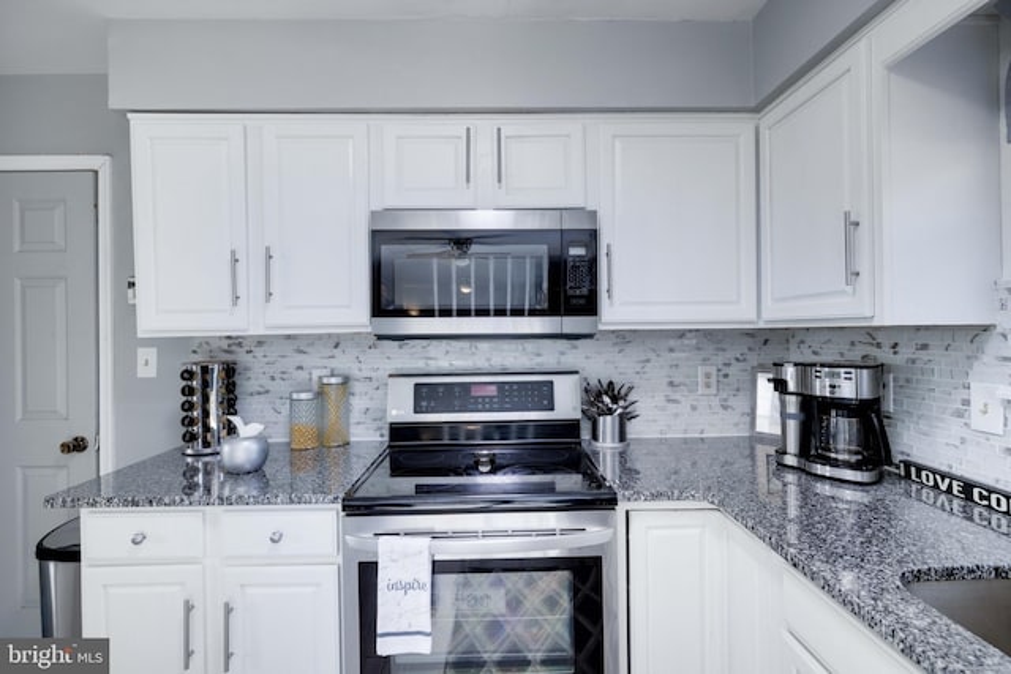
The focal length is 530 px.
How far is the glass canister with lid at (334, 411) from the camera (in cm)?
208.0
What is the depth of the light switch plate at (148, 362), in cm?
217.0
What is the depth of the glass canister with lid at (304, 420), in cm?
203.1
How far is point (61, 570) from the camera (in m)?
1.682
